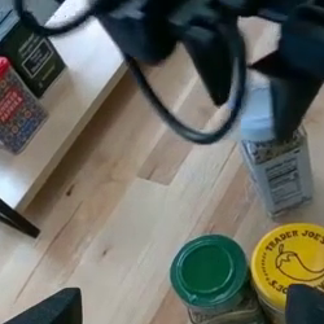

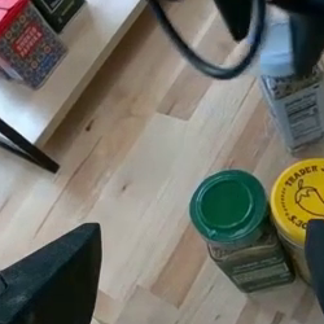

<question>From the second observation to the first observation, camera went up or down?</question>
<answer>up</answer>
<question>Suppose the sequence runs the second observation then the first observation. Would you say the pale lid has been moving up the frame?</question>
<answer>no</answer>
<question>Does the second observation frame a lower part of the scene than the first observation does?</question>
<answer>yes</answer>
